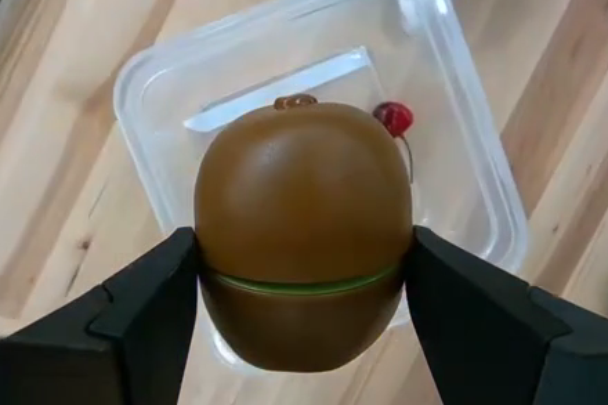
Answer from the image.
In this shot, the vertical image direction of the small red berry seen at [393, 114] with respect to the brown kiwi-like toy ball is up.
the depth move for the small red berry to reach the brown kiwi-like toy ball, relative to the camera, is closer
